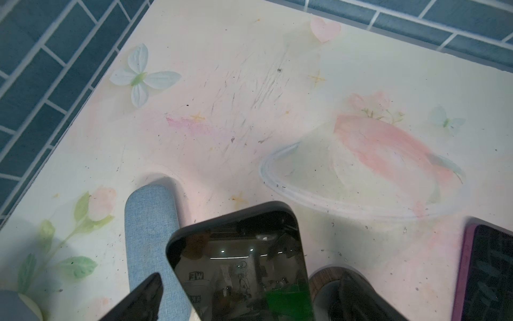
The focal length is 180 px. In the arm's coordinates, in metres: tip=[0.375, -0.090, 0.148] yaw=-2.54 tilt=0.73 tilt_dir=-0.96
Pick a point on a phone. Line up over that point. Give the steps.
Phone: at (238, 250)
Where the gripper would land: (248, 277)
Error right in the picture: about -0.005 m
Error up in the picture: about 0.013 m
Picture right, in the arm's axes = (cos(yaw), sin(yaw)) = (cos(-2.54), sin(-2.54)) = (-0.824, -0.566)
Picture up, in the arm's axes = (-sin(yaw), cos(yaw)) = (0.566, -0.824)
Move = error right * picture right + error up * picture up = -0.005 * (-0.824, -0.566) + 0.013 * (0.566, -0.824) = (0.011, -0.008) m
New position = tip + move = (0.375, -0.090) + (0.011, -0.008) = (0.386, -0.098) m
Length of the move = sqrt(0.011^2 + (-0.008)^2) = 0.014 m
Lined up before moving (within 0.02 m)? 0.014 < 0.02, so yes
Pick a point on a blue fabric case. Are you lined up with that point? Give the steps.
Blue fabric case: at (150, 222)
Where the gripper would land: (248, 277)
Error right in the picture: about -0.118 m
Error up in the picture: about 0.030 m
Picture right, in the arm's axes = (cos(yaw), sin(yaw)) = (cos(-2.54), sin(-2.54)) = (-0.824, -0.566)
Picture up, in the arm's axes = (-sin(yaw), cos(yaw)) = (0.566, -0.824)
Move = error right * picture right + error up * picture up = -0.118 * (-0.824, -0.566) + 0.030 * (0.566, -0.824) = (0.114, 0.042) m
New position = tip + move = (0.375, -0.090) + (0.114, 0.042) = (0.489, -0.048) m
Length of the move = sqrt(0.114^2 + 0.042^2) = 0.121 m
Lined up (within 0.02 m)? 0.121 >= 0.02, so no
